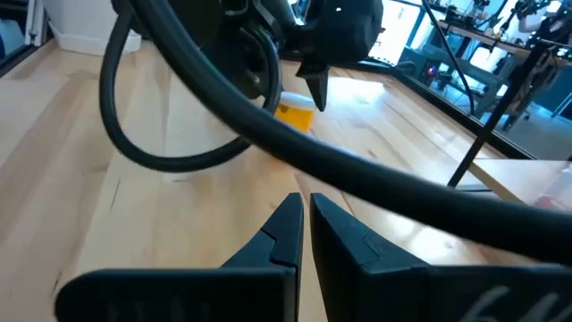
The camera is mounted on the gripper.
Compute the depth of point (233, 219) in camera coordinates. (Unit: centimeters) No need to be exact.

Close to 25 cm.

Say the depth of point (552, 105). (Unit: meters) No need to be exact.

Its depth is about 3.71 m.

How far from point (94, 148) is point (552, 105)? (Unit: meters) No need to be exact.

About 5.04 m, straight-line.

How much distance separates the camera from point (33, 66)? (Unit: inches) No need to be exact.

About 15 in.

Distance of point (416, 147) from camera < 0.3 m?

nope

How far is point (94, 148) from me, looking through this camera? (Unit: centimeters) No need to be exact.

28 cm.

